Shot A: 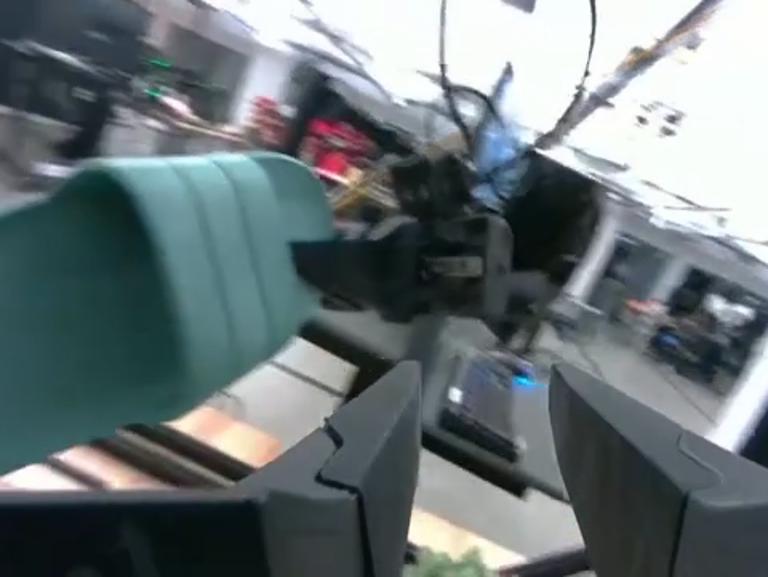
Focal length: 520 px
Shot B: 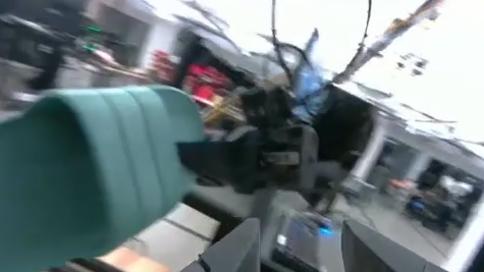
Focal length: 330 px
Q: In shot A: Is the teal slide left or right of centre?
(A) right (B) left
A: B
